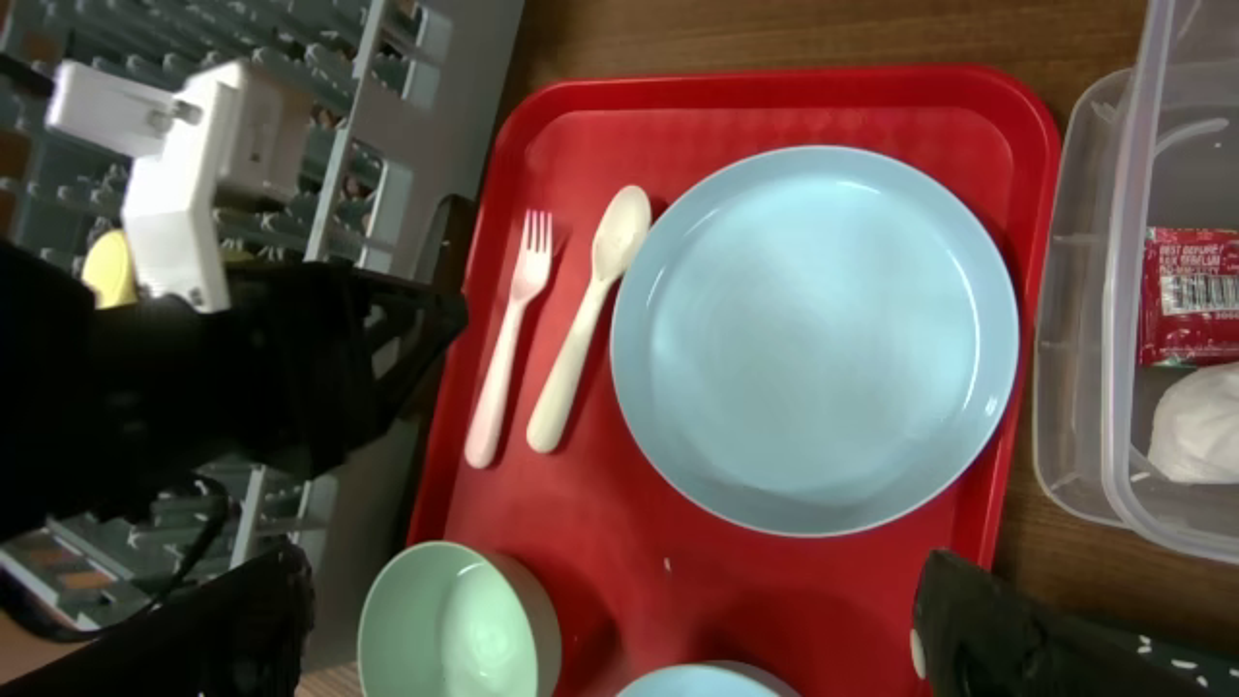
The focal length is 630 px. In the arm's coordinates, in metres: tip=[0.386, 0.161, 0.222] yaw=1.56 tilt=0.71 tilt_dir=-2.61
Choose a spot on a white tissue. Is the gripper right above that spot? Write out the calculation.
White tissue: at (1193, 448)
Going straight down, the gripper lands at: (805, 495)
Gap right in the picture ≈ 0.136 m
Gap up in the picture ≈ 0.021 m
Picture right, in the arm's axes = (cos(yaw), sin(yaw)) = (cos(1.56), sin(1.56)) = (0.011, 1.000)
Picture up, in the arm's axes = (-sin(yaw), cos(yaw)) = (-1.000, 0.011)
Move = gap right * picture right + gap up * picture up = 0.136 * (0.011, 1.000) + 0.021 * (-1.000, 0.011) = (-0.020, 0.136) m
New position = tip + move = (0.386, 0.161) + (-0.020, 0.136) = (0.366, 0.297) m
Distance to move = sqrt((-0.020)^2 + 0.136^2) = 0.137 m
Lined up (within 0.02 m)? 0.137 >= 0.02, so no
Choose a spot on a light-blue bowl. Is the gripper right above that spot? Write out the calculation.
Light-blue bowl: at (815, 330)
Going straight down, the gripper lands at: (805, 495)
Gap right in the picture ≈ 0.008 m
Gap up in the picture ≈ 0.078 m
Picture right, in the arm's axes = (cos(yaw), sin(yaw)) = (cos(1.56), sin(1.56)) = (0.011, 1.000)
Picture up, in the arm's axes = (-sin(yaw), cos(yaw)) = (-1.000, 0.011)
Move = gap right * picture right + gap up * picture up = 0.008 * (0.011, 1.000) + 0.078 * (-1.000, 0.011) = (-0.078, 0.009) m
New position = tip + move = (0.386, 0.161) + (-0.078, 0.009) = (0.308, 0.170) m
Distance to move = sqrt((-0.078)^2 + 0.009^2) = 0.079 m
Lined up (within 0.02 m)? 0.079 >= 0.02, so no
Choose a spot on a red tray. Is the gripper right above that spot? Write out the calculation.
Red tray: at (678, 589)
Going straight down, the gripper lands at: (805, 495)
Gap right in the picture ≈ -0.066 m
Gap up in the picture ≈ -0.050 m
Picture right, in the arm's axes = (cos(yaw), sin(yaw)) = (cos(1.56), sin(1.56)) = (0.011, 1.000)
Picture up, in the arm's axes = (-sin(yaw), cos(yaw)) = (-1.000, 0.011)
Move = gap right * picture right + gap up * picture up = -0.066 * (0.011, 1.000) + (-0.050) * (-1.000, 0.011) = (0.049, -0.067) m
New position = tip + move = (0.386, 0.161) + (0.049, -0.067) = (0.435, 0.094) m
Distance to move = sqrt(0.049^2 + (-0.067)^2) = 0.083 m
Lined up (within 0.02 m)? 0.083 >= 0.02, so no
